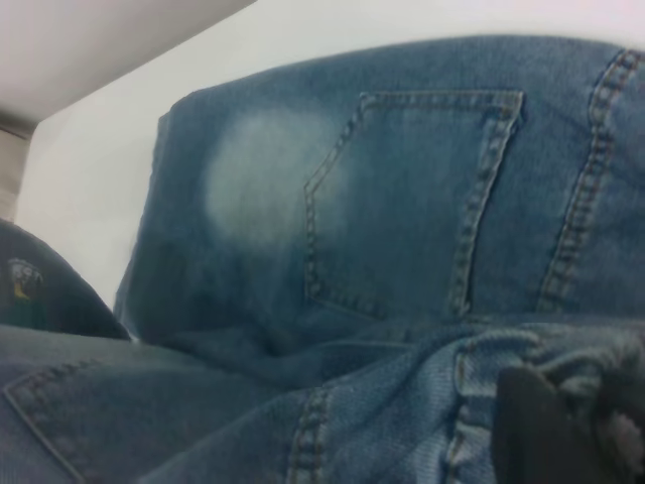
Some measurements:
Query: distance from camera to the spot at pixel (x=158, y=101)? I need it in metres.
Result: 0.608 metres.
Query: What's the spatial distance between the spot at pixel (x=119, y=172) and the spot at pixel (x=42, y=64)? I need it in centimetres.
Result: Close to 24.4 centimetres.
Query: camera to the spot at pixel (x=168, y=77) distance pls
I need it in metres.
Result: Approximately 0.602 metres.
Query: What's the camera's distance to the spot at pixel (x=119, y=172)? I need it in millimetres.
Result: Looks like 646 millimetres.
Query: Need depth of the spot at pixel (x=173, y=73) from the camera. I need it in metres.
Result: Maybe 0.596 metres.
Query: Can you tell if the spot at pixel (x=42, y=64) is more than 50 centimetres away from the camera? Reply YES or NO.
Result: YES
